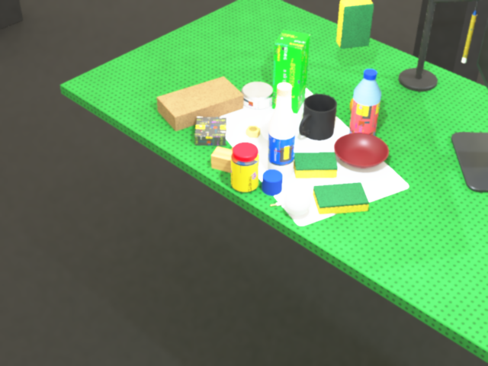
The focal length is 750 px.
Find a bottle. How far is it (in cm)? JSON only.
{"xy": [282, 133], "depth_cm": 163.1}
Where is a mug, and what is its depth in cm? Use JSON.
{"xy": [318, 120], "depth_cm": 179.2}
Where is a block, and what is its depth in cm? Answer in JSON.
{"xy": [221, 159], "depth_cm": 171.9}
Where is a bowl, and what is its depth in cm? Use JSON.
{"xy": [361, 149], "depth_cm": 179.8}
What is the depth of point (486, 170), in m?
1.734
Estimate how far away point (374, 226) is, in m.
1.599
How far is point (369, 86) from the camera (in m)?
1.743
